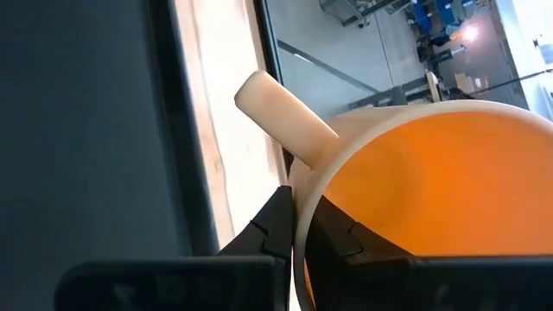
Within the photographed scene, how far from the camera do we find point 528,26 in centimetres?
338.9

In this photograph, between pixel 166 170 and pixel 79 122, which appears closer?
pixel 79 122

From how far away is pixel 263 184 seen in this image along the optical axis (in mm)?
392

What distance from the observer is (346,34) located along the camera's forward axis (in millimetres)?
3547

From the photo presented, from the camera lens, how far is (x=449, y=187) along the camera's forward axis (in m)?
0.13

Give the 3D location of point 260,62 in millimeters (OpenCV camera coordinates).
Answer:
(-26, -147, 450)

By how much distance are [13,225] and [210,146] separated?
186 mm

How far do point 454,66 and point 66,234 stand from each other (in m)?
4.75

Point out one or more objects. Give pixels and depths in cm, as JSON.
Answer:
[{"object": "cream mug", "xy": [415, 190], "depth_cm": 13.6}]

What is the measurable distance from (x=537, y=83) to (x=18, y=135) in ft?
14.81

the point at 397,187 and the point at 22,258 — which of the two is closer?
the point at 397,187

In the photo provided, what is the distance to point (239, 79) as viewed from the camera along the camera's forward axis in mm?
402

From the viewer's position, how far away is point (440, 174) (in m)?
0.13

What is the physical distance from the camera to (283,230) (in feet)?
0.23

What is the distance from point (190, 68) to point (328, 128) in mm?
287

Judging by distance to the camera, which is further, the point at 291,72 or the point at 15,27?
the point at 291,72

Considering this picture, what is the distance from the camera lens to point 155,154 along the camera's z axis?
277 millimetres

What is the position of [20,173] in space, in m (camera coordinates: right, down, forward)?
(-0.181, 0.014, 0.196)
